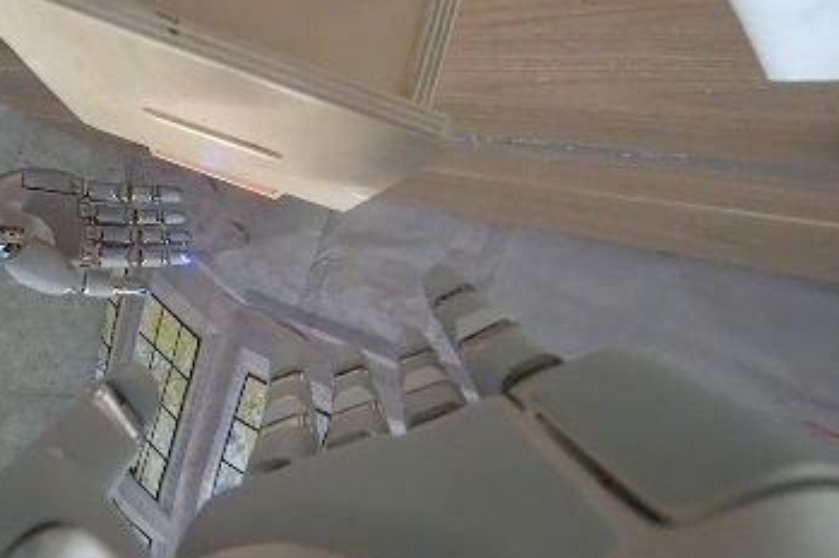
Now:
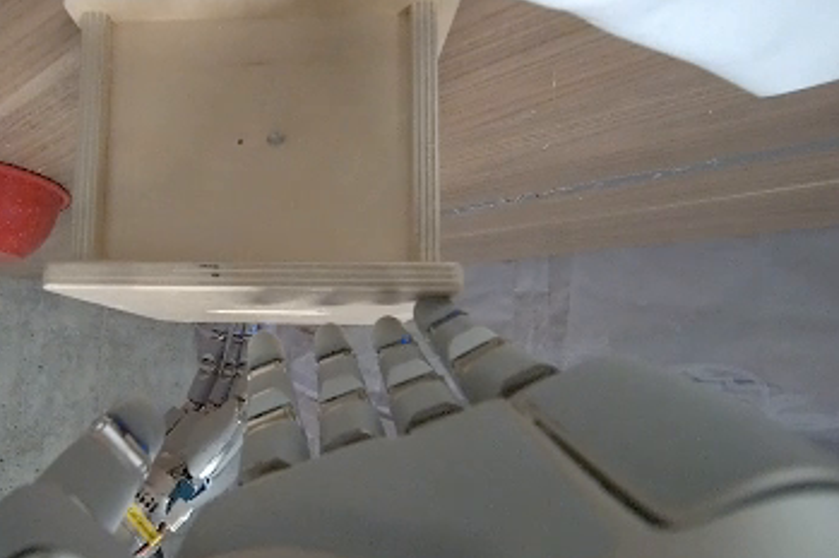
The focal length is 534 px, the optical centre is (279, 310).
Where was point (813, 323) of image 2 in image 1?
[696, 347]
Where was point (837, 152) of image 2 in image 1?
[788, 184]
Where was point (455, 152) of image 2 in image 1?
[451, 55]
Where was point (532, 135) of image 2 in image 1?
[534, 60]
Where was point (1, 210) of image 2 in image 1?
out of view
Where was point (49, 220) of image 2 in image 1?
out of view
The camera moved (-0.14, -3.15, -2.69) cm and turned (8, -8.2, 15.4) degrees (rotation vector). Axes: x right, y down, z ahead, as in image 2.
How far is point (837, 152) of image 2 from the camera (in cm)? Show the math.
Same point in image 1: (788, 184)
Lens distortion: small, but non-square pixels can throw off triangulation
Depth ~ 35.1 cm
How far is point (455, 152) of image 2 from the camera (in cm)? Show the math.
Same point in image 1: (451, 55)
Lens distortion: small, but non-square pixels can throw off triangulation
Depth ~ 36.5 cm
